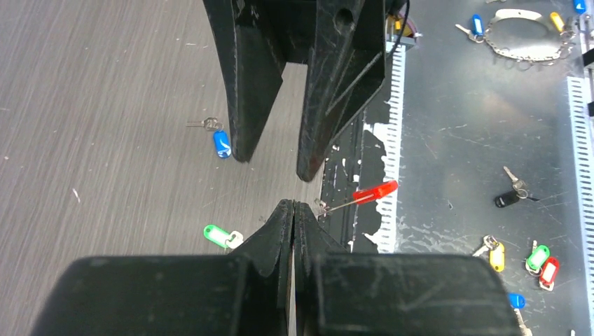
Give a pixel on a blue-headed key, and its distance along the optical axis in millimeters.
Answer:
[221,143], 496 millimeters

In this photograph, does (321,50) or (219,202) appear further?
(219,202)

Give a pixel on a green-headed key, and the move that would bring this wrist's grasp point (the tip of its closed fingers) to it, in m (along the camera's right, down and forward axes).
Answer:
[217, 234], offset (-0.118, 0.081, 0.310)

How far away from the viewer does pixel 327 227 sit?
1.586 ft

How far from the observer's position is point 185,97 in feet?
1.68

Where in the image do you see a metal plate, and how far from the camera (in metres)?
[448, 126], 0.547 metres

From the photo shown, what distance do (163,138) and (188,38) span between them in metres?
0.19

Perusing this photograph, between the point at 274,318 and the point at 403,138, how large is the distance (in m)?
0.52

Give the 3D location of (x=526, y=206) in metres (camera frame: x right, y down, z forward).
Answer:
(0.401, 0.063, 0.523)

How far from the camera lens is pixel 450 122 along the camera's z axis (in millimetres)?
549

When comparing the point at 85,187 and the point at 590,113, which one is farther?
the point at 590,113

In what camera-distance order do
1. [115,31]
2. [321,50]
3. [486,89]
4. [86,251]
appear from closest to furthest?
1. [321,50]
2. [86,251]
3. [115,31]
4. [486,89]

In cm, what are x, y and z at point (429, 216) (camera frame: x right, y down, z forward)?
(22.1, 7.8, 50.2)

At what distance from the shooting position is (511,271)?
0.49 meters

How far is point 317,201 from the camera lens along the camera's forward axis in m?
0.49

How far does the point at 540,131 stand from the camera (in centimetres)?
56.4

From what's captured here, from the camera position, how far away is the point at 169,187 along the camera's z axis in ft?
1.56

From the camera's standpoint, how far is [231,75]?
0.517ft

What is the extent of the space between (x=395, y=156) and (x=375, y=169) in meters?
0.04

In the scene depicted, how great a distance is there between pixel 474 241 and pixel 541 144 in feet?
0.78
